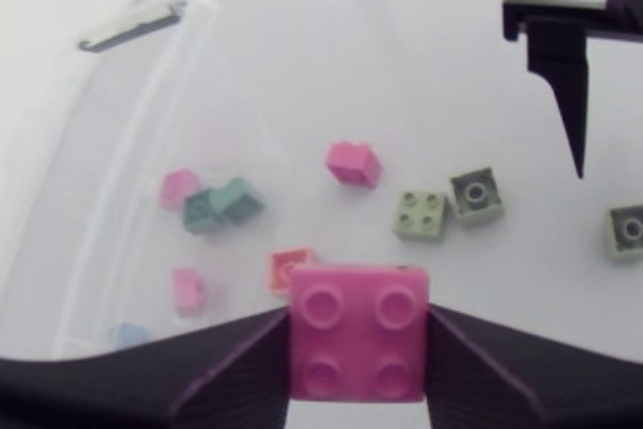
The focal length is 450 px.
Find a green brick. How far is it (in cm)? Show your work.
Position in the image: (421, 203)
Edges: (417, 238), (421, 191)
Apparent size = sqrt((421 - 417)^2 + (238 - 191)^2) = 47 px
True size ≈ 3.3 cm
Depth = focal length * true size / apparent size = 450 * 3.3 / 47 = 31.6 cm
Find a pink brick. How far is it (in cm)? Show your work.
Position in the image: (356, 168)
Edges: (326, 161), (379, 166)
Apparent size = sqrt((379 - 326)^2 + (166 - 161)^2) = 53 px
True size ≈ 3.9 cm
Depth = focal length * true size / apparent size = 450 * 3.9 / 53 = 33.1 cm
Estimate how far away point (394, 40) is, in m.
0.41
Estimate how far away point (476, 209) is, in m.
0.29
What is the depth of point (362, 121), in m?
0.38
